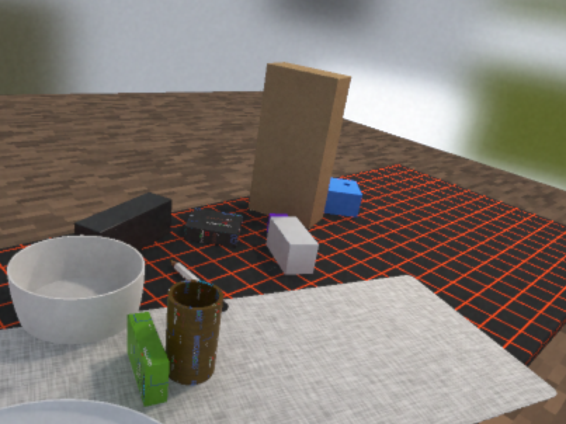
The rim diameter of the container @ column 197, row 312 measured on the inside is 4.0 cm.
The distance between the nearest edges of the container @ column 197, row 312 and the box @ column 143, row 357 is 0.7 cm.
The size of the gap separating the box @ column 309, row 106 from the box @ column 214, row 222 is 7.3 cm.
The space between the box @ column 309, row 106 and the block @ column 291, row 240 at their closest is 6.9 cm.
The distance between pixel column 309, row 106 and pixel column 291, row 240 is 21.3 cm.
